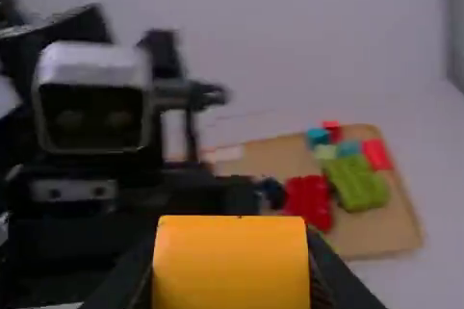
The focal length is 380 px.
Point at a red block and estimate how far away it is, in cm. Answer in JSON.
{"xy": [308, 203], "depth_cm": 48.1}
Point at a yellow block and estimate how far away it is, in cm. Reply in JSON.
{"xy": [231, 277], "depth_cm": 7.5}
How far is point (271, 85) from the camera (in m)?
0.77
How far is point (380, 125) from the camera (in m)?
0.64
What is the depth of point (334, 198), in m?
0.51
